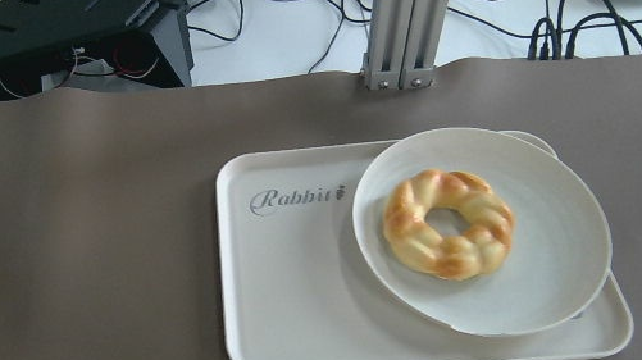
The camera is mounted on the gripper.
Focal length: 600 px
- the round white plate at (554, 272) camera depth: 48 cm.
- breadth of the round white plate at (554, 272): 20 cm.
